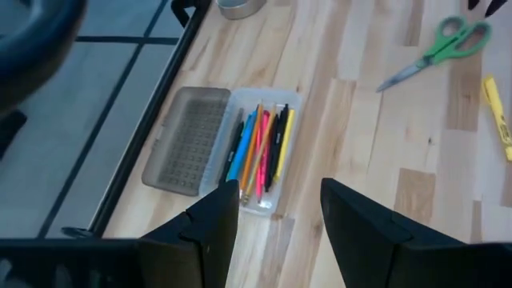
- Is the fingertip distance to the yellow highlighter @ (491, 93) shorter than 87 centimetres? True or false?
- true
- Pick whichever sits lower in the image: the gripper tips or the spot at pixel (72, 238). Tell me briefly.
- In the image, the spot at pixel (72, 238) appears lower than the gripper tips.
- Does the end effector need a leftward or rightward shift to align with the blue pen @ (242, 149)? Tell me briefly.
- For the blue pen @ (242, 149), it's left.
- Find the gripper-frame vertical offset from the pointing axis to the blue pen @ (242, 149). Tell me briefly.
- The gripper should go 10 centimetres down.
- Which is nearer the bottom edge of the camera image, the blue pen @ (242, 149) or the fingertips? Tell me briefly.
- The fingertips are nearer the bottom of the camera image than the blue pen @ (242, 149).
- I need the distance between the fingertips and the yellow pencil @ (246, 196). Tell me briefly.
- About 34 centimetres from the yellow pencil @ (246, 196).
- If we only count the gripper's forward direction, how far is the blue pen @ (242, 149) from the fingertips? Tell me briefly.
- 33 centimetres along the approach axis.
